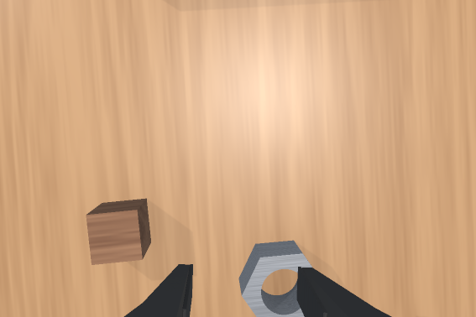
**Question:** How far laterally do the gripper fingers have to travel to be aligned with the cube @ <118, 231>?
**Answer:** 0.058 m to the left

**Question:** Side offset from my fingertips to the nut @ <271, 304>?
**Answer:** 0.020 m to the right

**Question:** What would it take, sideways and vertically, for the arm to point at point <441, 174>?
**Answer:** 0.120 m to the right / 0.025 m up

